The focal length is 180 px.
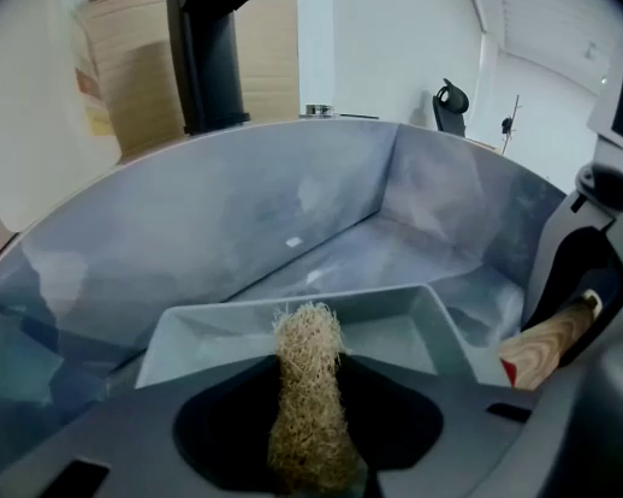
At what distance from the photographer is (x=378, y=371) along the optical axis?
2.47 inches

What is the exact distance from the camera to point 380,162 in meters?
0.218

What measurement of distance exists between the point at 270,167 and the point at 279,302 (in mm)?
98

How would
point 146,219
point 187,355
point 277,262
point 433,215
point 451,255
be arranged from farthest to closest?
point 433,215
point 451,255
point 277,262
point 187,355
point 146,219

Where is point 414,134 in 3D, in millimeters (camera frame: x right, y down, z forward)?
(129, -146, 195)

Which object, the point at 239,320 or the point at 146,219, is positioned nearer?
the point at 146,219

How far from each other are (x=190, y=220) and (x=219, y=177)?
33mm

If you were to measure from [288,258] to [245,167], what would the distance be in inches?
3.94

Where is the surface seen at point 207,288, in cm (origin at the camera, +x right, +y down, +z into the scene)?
(-8.5, 3.1, 13.3)

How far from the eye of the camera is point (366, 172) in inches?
8.11

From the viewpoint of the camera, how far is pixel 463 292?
156 mm

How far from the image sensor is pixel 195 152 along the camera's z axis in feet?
0.278

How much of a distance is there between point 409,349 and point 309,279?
0.108 meters

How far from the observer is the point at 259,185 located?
12.4 cm

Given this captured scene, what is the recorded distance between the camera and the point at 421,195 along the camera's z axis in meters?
0.224

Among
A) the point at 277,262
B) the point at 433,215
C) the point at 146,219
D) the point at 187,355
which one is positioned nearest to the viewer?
the point at 146,219

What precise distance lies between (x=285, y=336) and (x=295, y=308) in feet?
0.118

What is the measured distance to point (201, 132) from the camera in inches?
4.44

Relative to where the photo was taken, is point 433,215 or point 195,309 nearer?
point 195,309

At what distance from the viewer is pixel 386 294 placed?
0.126 meters

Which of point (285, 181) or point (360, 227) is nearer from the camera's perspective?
point (285, 181)

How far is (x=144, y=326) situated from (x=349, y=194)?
236mm

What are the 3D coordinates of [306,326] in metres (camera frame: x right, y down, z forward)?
(-0.003, 0.044, 0.096)
